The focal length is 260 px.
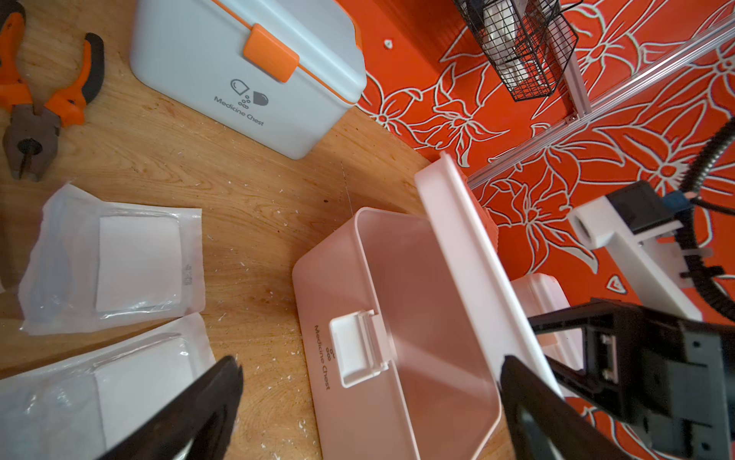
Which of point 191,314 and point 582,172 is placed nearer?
point 191,314

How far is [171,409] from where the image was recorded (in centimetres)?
6.8

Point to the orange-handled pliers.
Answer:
(36, 106)

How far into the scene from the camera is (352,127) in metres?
0.544

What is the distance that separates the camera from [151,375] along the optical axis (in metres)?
0.187

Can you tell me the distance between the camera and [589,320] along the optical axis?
0.611ft

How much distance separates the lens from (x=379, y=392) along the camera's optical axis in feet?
0.654

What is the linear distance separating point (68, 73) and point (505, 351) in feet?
1.346

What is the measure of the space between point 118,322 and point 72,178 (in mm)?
115

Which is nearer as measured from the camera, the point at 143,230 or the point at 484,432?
the point at 143,230

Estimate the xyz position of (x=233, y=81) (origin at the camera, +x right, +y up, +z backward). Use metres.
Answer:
(-0.150, 0.143, -0.279)

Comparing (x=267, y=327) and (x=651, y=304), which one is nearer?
(x=651, y=304)

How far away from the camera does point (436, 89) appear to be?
2.081ft

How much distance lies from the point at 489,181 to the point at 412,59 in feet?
1.753

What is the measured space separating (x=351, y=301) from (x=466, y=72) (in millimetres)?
599

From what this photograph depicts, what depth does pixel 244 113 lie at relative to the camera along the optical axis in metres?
0.311

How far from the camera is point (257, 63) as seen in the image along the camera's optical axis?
25.8 cm

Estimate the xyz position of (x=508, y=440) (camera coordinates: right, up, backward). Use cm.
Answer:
(25.4, -37.7, -47.6)
